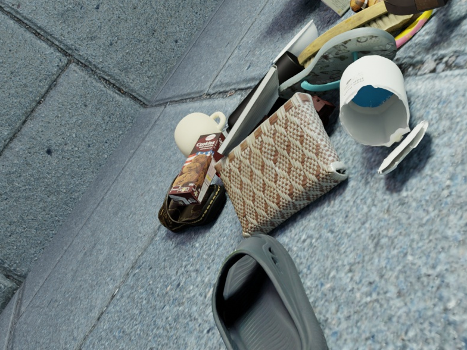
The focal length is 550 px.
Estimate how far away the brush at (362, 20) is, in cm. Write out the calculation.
Opposite edges: (298, 58), (418, 15)
Physical span across the view ≈ 18.1 cm
Span in pixels = sqrt((418 - 298)^2 + (58 - 15)^2) = 127 px
Distance = focal length * physical span / span in pixels = 550 * 18.1 / 127 = 78.4 cm
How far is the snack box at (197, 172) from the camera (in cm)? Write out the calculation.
Opposite edges: (221, 131), (182, 204)
Physical span across the view ≈ 14.6 cm
Span in pixels = sqrt((221 - 182)^2 + (204 - 131)^2) = 83 px
Distance = focal length * physical span / span in pixels = 550 * 14.6 / 83 = 96.7 cm
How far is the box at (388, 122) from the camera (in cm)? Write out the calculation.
Opposite edges: (347, 67), (411, 151)
Physical span across the view ≈ 11.5 cm
Span in pixels = sqrt((411 - 347)^2 + (151 - 67)^2) = 106 px
Distance = focal length * physical span / span in pixels = 550 * 11.5 / 106 = 59.7 cm
